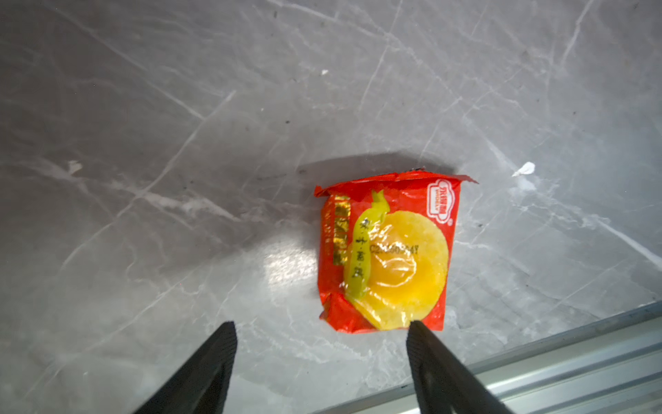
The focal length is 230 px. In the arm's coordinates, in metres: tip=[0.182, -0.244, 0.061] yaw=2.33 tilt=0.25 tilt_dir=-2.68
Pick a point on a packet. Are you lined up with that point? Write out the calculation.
Packet: pixel (389, 216)
Going straight down, the gripper lands at: (315, 287)
Gap right in the picture ≈ 0.036 m
Gap up in the picture ≈ 0.038 m
Picture right, in the arm's axes = (cos(yaw), sin(yaw)) = (cos(2.33), sin(2.33)) = (-0.688, 0.725)
Picture up, in the arm's axes = (-sin(yaw), cos(yaw)) = (-0.725, -0.688)
Move = gap right · picture right + gap up · picture up = 0.036 · (-0.688, 0.725) + 0.038 · (-0.725, -0.688) = (-0.052, 0.000) m
Target = tip + move = (0.182, -0.244) + (-0.052, 0.000) = (0.130, -0.244) m
Length of the move = √((-0.052)² + 0.000²) = 0.052 m
Lined up (within 0.02 m)? 0.052 ≥ 0.02, so no
